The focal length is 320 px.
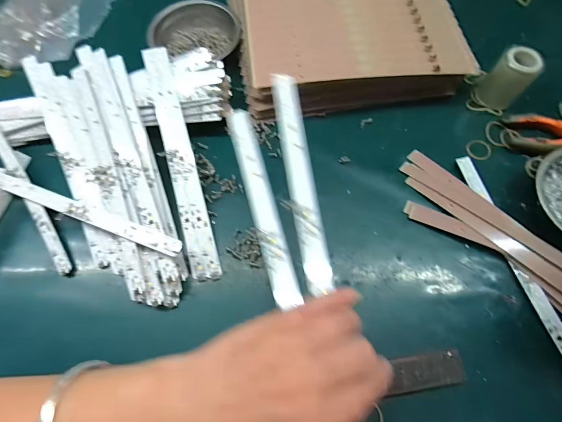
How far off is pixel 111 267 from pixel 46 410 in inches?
7.69

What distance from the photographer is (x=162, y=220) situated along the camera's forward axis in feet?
1.15

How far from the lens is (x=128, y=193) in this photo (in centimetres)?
35.8

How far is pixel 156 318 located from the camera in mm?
338

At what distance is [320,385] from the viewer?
0.19m

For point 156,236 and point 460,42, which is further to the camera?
point 460,42

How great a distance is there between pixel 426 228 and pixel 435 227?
10 millimetres

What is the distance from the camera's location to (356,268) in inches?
14.12

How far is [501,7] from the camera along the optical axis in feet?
1.81

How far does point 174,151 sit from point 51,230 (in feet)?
0.54

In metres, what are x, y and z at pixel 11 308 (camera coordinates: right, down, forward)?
(-0.282, 0.102, 0.334)

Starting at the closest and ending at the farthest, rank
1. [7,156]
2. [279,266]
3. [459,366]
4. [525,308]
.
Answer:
[279,266] < [459,366] < [525,308] < [7,156]

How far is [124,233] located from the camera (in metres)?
0.34

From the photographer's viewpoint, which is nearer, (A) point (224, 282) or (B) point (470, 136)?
(A) point (224, 282)

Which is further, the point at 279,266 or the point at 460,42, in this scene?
the point at 460,42

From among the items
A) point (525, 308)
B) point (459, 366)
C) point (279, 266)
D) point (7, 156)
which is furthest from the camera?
point (7, 156)

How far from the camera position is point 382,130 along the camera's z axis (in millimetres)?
427

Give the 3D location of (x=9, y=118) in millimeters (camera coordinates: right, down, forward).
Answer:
(-337, -114, 396)

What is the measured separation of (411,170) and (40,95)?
1.543 feet

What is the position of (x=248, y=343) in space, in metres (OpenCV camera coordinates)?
(-0.021, 0.085, 0.206)

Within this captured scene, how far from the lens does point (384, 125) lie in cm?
43.1

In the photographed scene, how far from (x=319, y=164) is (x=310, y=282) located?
0.20m

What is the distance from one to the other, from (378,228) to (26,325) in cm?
39.3
